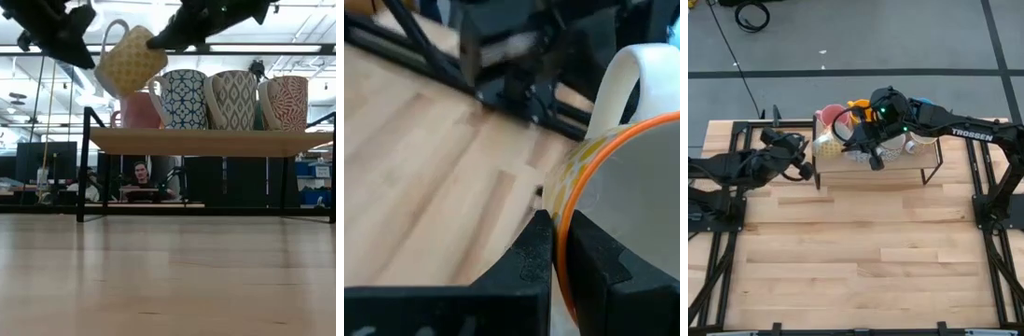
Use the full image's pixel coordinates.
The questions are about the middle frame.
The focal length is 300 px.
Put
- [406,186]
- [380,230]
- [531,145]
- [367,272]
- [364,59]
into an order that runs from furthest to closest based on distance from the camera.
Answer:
[364,59]
[531,145]
[406,186]
[380,230]
[367,272]

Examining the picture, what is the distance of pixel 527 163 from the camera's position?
1.660ft

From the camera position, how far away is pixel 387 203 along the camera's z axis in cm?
41.0

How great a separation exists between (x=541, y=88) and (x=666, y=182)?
18.10 inches

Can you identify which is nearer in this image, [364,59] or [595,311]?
[595,311]

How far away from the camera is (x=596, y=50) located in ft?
0.543

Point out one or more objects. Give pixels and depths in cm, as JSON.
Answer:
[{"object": "handle", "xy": [634, 78], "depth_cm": 11.6}]

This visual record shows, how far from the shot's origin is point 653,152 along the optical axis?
12.2 cm

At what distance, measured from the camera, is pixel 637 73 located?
113 millimetres

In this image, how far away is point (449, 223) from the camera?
0.410m

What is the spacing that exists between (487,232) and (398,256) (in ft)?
0.371

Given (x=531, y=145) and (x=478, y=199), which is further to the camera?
(x=531, y=145)

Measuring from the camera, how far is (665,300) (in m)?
0.039

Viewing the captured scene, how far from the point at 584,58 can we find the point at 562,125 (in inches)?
15.51

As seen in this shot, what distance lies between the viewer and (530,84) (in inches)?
21.21

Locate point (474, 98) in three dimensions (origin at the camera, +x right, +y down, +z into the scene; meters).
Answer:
(-0.071, -0.132, 0.578)

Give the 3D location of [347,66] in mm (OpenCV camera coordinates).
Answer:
(-295, -182, 560)

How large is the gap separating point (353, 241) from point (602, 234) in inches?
14.42
